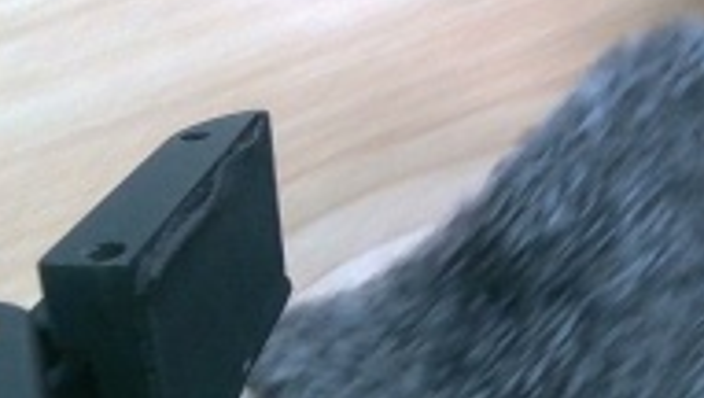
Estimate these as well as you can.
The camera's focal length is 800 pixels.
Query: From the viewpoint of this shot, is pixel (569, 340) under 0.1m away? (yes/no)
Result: no
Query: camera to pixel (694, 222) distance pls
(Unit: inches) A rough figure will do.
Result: 7in
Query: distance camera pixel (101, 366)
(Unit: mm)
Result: 80mm
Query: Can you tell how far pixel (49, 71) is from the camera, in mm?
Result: 222mm
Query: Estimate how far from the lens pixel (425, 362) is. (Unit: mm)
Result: 172mm
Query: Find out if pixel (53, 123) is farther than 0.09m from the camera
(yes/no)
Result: yes
